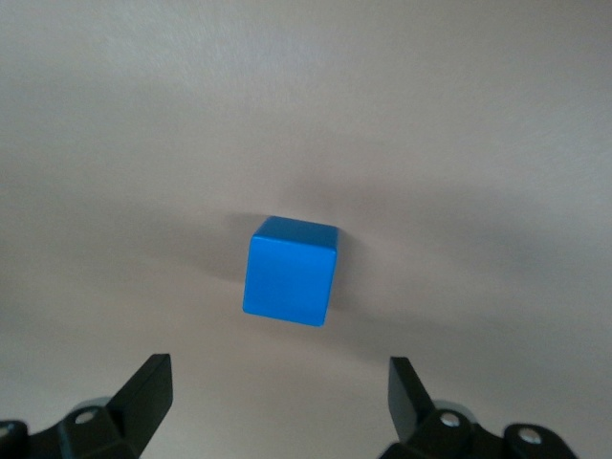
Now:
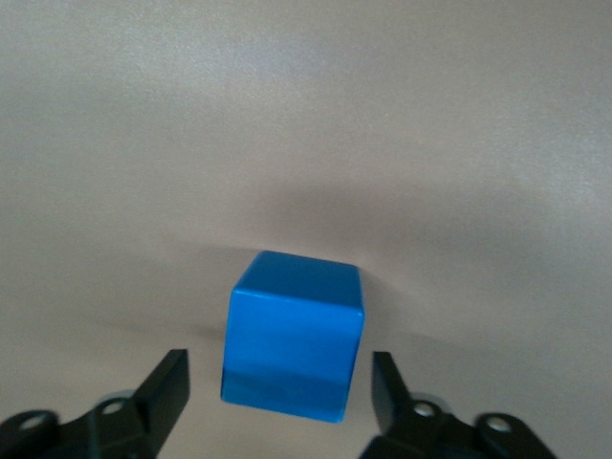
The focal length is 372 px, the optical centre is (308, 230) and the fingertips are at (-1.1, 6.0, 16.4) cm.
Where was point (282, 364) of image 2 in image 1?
[283, 286]
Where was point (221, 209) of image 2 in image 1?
[241, 187]
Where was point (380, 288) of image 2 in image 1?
[355, 243]
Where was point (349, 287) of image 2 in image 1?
[329, 238]
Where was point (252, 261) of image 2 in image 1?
[264, 221]
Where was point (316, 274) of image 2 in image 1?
[307, 231]
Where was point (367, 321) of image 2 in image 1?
[341, 261]
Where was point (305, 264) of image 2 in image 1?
[301, 224]
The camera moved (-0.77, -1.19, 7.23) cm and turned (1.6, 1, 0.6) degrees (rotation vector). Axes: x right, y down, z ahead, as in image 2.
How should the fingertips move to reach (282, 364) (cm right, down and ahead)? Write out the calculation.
Match in image 1: (283, 286)
Lens distortion: small
Corrected for the turn = (283, 286) rotated by (-1.6, -1, -0.6) degrees = (277, 297)
Shift in y = 297 - 364 = -67 px
Pixels from centre = 297 - 230 = 67 px
Depth = (focal length · move down - pixels from centre · move ahead) / shift = (372 · (-1.19) - 67 · 7.23) / (-67) = (-442.68 - 484.41) / (-67) = -927.09 / (-67) = 13.8 cm
Right of the camera = (x - centre x) · depth / focal length = (282 - 308) · 13.8 / 372 = -1.0 cm
Down from the camera = (y - centre y) · depth / focal length = (364 - 230) · 13.8 / 372 = 5.0 cm
From the fingertips = (right, down, depth) - fingertips = (-1.0, 5.0, 13.8) - (-1.1, 6.0, 16.4) = (0.1, -1.0, -2.6) cm
Between the fingers? maybe
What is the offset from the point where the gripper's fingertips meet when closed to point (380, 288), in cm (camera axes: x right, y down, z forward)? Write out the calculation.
Match in image 1: (355, 243)
Lens distortion: small
Corrected for the turn = (355, 243) rotated by (-1.6, -1, -0.6) degrees = (349, 253)
Shift in y = 253 - 288 = -35 px
Pixels from centre = 253 - 230 = 23 px
Depth = (focal length · move down - pixels from centre · move ahead) / shift = (372 · (-1.19) - 23 · 7.23) / (-35) = (-442.68 - 166.29) / (-35) = -608.97 / (-35) = 17.4 cm
Right of the camera = (x - centre x) · depth / focal length = (380 - 308) · 17.4 / 372 = 3.4 cm
Down from the camera = (y - centre y) · depth / focal length = (288 - 230) · 17.4 / 372 = 2.7 cm
From the fingertips = (right, down, depth) - fingertips = (3.4, 2.7, 17.4) - (-1.1, 6.0, 16.4) = (4.5, -3.3, 1.0) cm
Between the fingers? no
